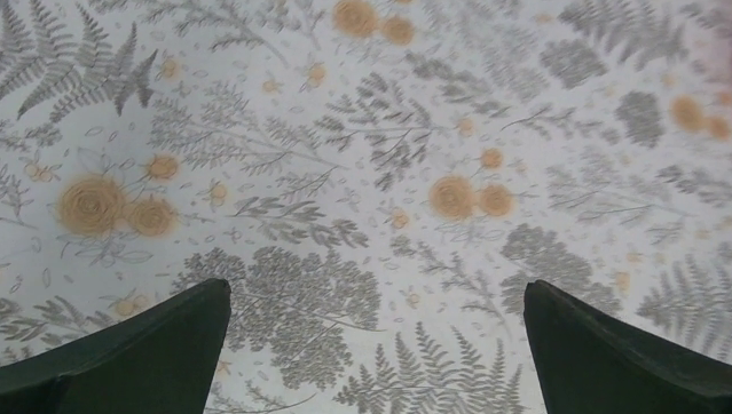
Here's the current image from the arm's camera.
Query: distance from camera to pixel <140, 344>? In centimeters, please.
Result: It's 9.7cm away.
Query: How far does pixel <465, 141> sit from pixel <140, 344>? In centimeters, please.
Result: Approximately 37.8cm.
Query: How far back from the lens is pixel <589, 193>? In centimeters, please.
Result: Estimated at 45.6cm.
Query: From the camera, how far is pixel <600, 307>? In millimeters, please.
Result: It's about 432mm away.
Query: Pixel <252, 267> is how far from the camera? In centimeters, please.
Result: 37.6cm from the camera.
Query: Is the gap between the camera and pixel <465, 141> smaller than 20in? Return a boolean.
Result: true
